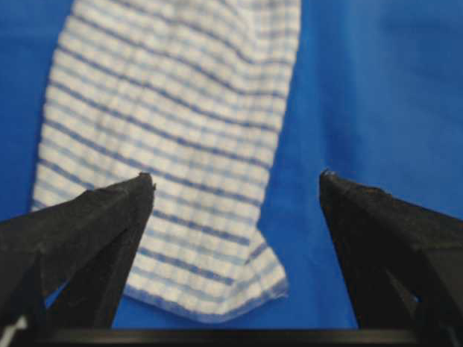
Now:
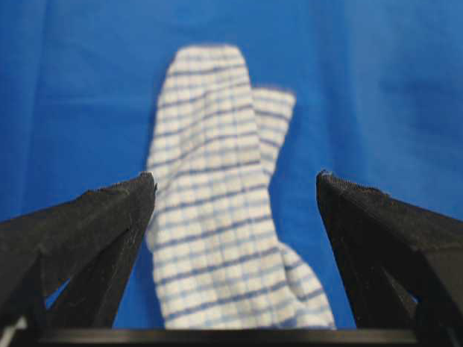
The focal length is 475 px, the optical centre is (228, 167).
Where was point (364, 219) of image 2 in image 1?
on the gripper
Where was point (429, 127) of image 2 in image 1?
[432, 77]
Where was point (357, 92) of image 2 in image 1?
[352, 35]
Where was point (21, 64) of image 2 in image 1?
out of view
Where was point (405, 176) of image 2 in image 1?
[404, 132]
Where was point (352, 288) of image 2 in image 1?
on the gripper
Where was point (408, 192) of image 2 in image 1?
[406, 150]
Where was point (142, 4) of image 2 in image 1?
out of view
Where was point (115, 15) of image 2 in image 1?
out of view
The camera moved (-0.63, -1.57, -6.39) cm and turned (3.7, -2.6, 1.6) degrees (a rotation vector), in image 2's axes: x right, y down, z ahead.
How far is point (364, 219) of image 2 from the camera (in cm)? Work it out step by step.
Same point in image 1: it moves with the camera, so can't triangulate
Depth ~ 11.6 cm
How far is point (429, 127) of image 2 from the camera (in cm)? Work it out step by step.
Same point in image 1: (432, 77)
Lens distortion: small
With the camera's turn undone = (432, 77) rotated by (-3.7, 2.6, -1.6) degrees = (454, 101)
Disparity in y = 101 - 127 = -26 px
Pixels from centre = 101 - 167 = -66 px
Depth = (focal length * move down - pixels from centre * move ahead) / disparity = (475 * (-1.57) - (-66) * (-6.39)) / (-26) = (-745.75 - 421.74) / (-26) = -1167.49 / (-26) = 44.9 cm
